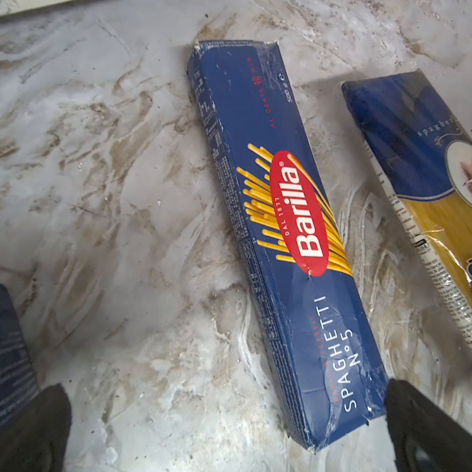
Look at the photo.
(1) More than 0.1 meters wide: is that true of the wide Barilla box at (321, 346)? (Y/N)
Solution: N
